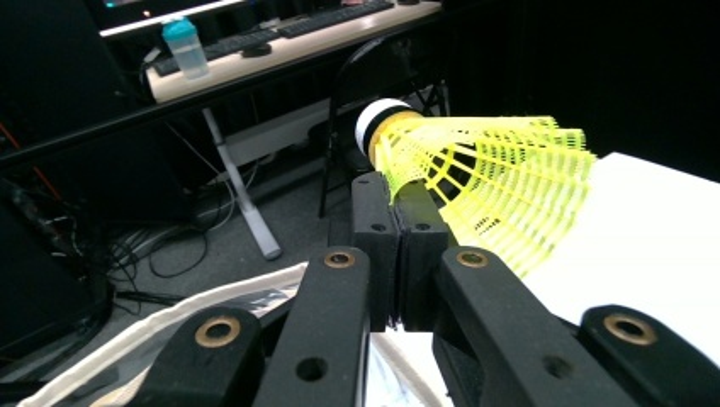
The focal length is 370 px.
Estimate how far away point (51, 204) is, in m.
1.556
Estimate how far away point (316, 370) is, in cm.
5.2
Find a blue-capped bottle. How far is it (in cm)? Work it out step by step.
Pixel: (185, 46)
Endpoints: (172, 53), (199, 43)
Span in pixels = √((199 − 172)² + (53 − 43)²) = 29 px
Physical span ≈ 8.4 cm
Depth = focal length × physical span ÷ span in pixels = 370 × 8.4 ÷ 29 = 107.2 cm
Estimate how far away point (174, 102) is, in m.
0.868
